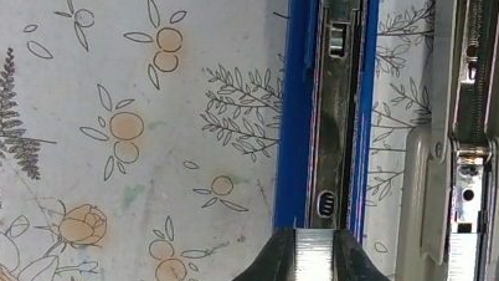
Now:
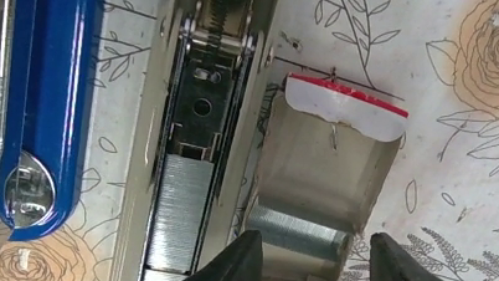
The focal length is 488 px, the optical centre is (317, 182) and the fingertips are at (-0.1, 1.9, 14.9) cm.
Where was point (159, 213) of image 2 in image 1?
[448, 279]
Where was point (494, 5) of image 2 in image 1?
out of view
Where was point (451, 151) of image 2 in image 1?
out of view
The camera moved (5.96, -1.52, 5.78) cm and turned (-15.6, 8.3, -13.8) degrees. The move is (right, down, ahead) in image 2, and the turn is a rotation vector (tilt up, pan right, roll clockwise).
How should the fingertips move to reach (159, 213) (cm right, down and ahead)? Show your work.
Match in image 1: (448, 279)
Lens distortion: small
Corrected for the turn = (448, 279) rotated by (15.6, -8.3, 13.8) degrees = (363, 164)
Shift in x = 363 − 159 = 204 px
Pixels from centre = 363 − 317 = 46 px
Depth = (focal length × move right − pixels from centre × move ahead) ÷ shift = (488 × 5.96 − 46 × 5.78) ÷ 204 = (2908.48 − 265.88) ÷ 204 = 2642.6 ÷ 204 = 13.0 cm
Right of the camera = (x − centre x) × depth ÷ focal length = (159 − 317) × 13.0 ÷ 488 = -4.2 cm
Down from the camera = (y − centre y) × depth ÷ focal length = (213 − 182) × 13.0 ÷ 488 = 0.8 cm
Offset = (right, down, depth) − fingertips = (-4.2, 0.8, 13.0) − (-0.1, 1.9, 14.9) = (-4.1, -1.1, -1.9) cm
Between the fingers? no
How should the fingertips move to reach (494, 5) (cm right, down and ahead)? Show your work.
Match in image 1: out of view, so can't triangulate
Depth by eye ≈ 14.1 cm
Right of the camera = (x − centre x) × depth ÷ focal length = (494 − 317) × 14.1 ÷ 488 = 5.1 cm
Down from the camera = (y − centre y) × depth ÷ focal length = (5 − 182) × 14.1 ÷ 488 = -5.1 cm
Offset = (right, down, depth) − fingertips = (5.1, -5.1, 14.1) − (-0.1, 1.9, 14.9) = (5.2, -7.0, -0.8) cm
Between the fingers? no
